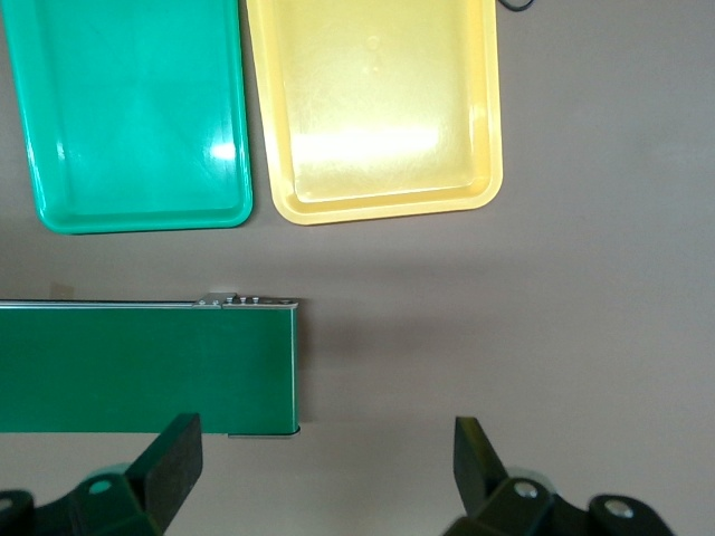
| end effector line-up move for the yellow tray @ (374,106) | 1.2 inches right, 8.2 inches up |
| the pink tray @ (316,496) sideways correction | Not in this picture |
